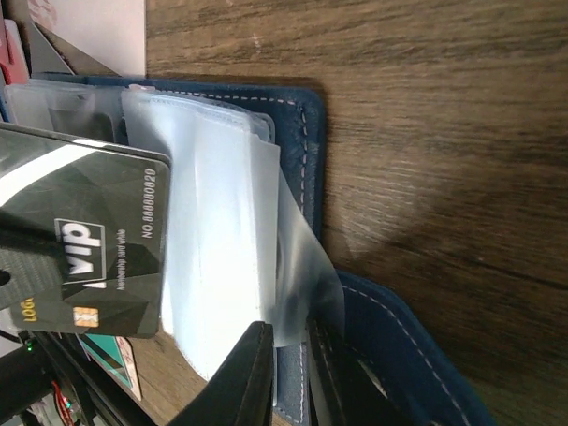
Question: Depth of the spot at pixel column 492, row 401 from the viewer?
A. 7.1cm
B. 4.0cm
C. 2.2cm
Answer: A

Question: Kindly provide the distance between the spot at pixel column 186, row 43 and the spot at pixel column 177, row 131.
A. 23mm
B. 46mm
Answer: A

